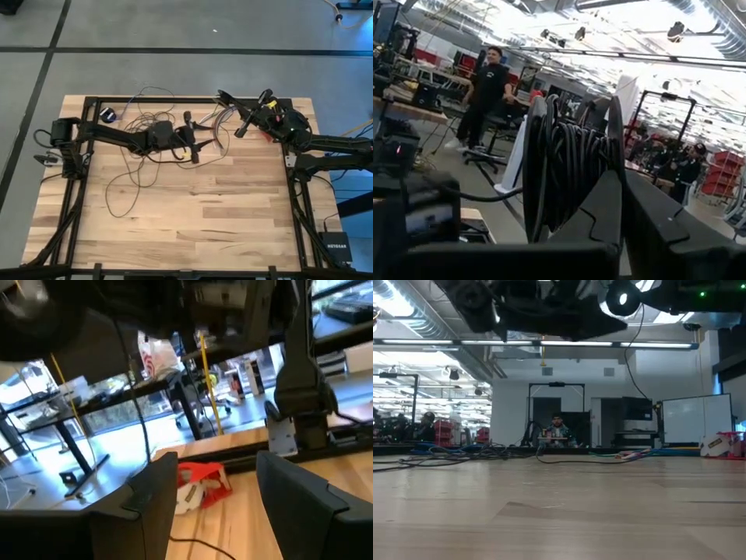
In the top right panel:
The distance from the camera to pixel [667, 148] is 137.8 inches.
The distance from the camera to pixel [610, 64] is 199.4 inches.
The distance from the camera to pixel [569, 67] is 210.3 inches.
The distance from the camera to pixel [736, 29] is 129.2 inches.
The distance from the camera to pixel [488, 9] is 199.1 inches.
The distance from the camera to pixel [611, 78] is 200.3 inches.
